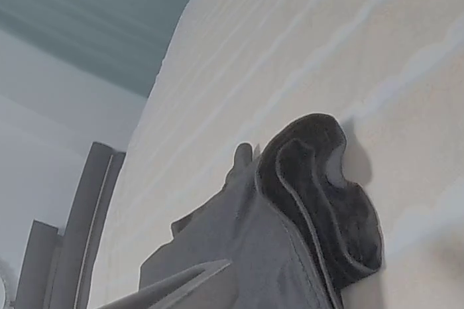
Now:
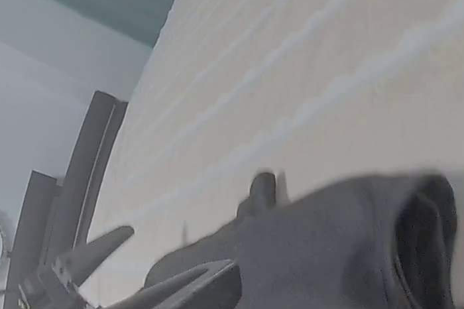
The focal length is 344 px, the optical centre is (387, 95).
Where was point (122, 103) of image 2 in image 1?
[120, 153]
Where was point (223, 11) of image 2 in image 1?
[213, 48]
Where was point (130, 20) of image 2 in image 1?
[126, 72]
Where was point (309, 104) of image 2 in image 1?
[275, 94]
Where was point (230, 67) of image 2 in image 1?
[220, 88]
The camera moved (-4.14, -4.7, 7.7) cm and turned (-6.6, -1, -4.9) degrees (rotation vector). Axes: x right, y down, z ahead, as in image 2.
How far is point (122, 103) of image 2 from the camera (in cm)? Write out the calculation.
In image 1: (120, 153)
Lens distortion: too large to triangulate
Depth by eye: about 199.7 cm
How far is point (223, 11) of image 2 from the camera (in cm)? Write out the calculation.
In image 1: (213, 48)
Lens distortion: too large to triangulate
Depth by eye: about 46.3 cm
